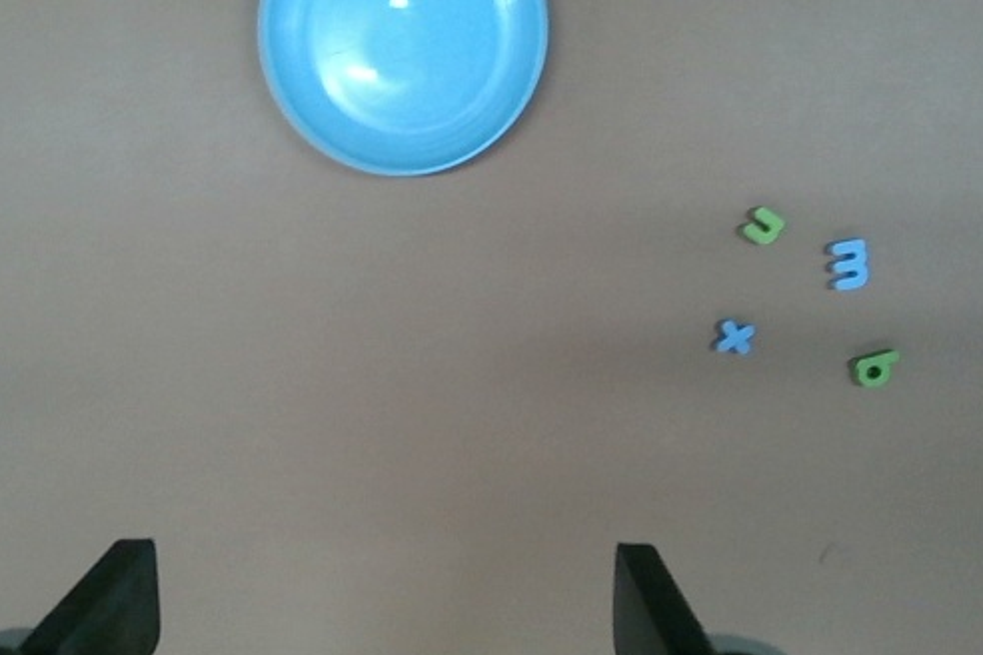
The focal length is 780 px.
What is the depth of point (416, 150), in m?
0.564
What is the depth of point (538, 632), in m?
0.644
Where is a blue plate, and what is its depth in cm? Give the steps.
Location: (402, 6)
Edges: (260, 27), (546, 27)
Span in pixels = 546 - 260 = 286 px
Real span ≈ 20.0 cm
Distance from the camera = focal length · real span / span in pixels = 780 · 20.0 / 286 = 54.5 cm
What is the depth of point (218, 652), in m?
0.653
